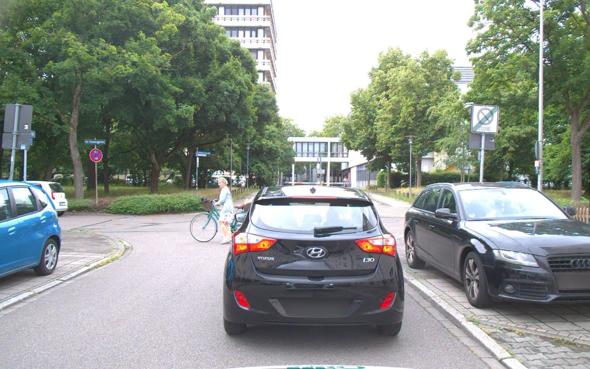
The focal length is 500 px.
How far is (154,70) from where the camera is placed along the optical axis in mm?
23485

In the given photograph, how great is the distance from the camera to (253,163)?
5669 centimetres

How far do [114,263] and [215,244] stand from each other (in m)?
3.04

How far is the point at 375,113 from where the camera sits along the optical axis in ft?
160

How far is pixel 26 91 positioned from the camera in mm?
22191

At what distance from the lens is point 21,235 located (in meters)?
7.39

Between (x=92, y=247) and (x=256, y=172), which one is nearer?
(x=92, y=247)

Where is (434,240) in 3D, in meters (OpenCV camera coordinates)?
(2.06, 0.86, 7.61)

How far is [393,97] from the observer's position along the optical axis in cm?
4377

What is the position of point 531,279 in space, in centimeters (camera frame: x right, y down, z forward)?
(243, 98, 522)

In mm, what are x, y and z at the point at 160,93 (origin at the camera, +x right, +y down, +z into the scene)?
(-7461, -4482, 26543)

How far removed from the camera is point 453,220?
6738 millimetres

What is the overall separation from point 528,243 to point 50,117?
23.6 metres

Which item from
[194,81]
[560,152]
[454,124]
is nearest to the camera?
[194,81]

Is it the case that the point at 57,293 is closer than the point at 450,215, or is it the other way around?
the point at 450,215

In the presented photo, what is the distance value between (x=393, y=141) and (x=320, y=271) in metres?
39.9

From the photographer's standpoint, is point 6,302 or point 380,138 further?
point 380,138

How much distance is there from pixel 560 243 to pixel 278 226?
304 centimetres

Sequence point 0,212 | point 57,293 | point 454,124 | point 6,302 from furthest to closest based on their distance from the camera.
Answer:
point 454,124 > point 0,212 > point 57,293 > point 6,302

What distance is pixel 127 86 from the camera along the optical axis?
2849 cm

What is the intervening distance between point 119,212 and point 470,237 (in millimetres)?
20111

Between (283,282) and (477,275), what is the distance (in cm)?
286

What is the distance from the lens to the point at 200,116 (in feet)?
94.6
